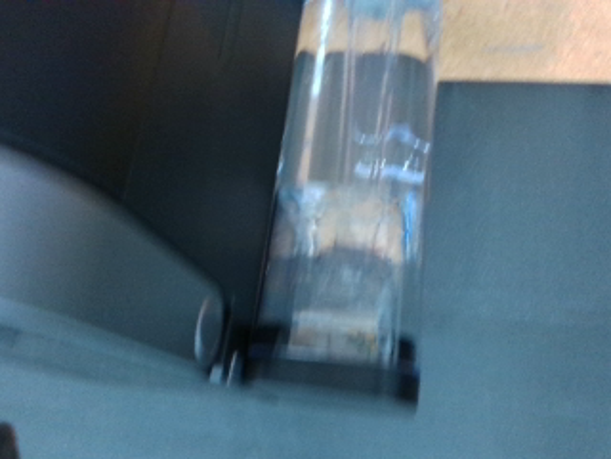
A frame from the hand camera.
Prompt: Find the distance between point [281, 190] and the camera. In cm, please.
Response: ~28.5 centimeters.

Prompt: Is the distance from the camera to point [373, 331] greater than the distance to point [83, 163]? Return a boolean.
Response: True

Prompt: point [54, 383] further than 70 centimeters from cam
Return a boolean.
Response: False

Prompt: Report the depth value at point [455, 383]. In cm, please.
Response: ~43.4 centimeters.

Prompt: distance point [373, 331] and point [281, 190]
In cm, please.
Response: ~8.3 centimeters.

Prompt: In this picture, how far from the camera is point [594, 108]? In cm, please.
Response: ~50.3 centimeters.

